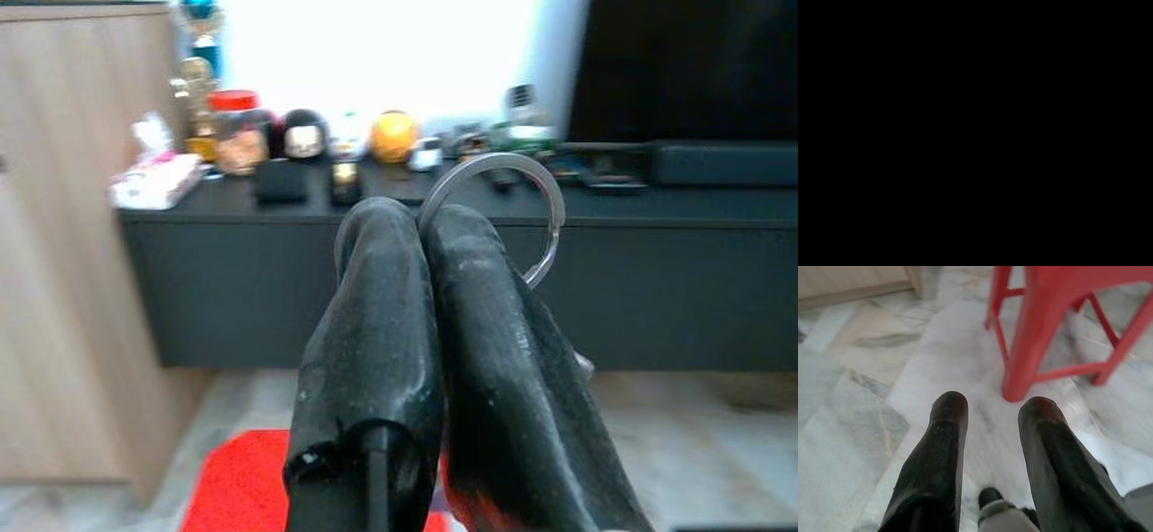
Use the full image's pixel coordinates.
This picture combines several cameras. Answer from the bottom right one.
quick check: the surface at [832, 375] or the surface at [1050, 341] closer to cam? Return JSON.
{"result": "surface at [1050, 341]"}
The marble floor at [858, 393] is how far from the camera? (in millimetres) Roughly is fine. Return JSON.
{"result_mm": 766}
Distance from the marble floor at [858, 393] to the surface at [1050, 341]? (in millimetres) Roughly is fine. Return JSON.
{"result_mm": 639}
Could you tell me how far apart the surface at [1072, 378] and the surface at [829, 284] really are? (in millimetres) Roughly is fine. Return JSON.
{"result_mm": 903}
Of the surface at [1072, 378] and the surface at [920, 319], is the latter farther from the camera? Return JSON.
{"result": true}
What is the depth value of the surface at [1113, 304]? (in millimetres) Roughly is fine. Return JSON.
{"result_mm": 852}
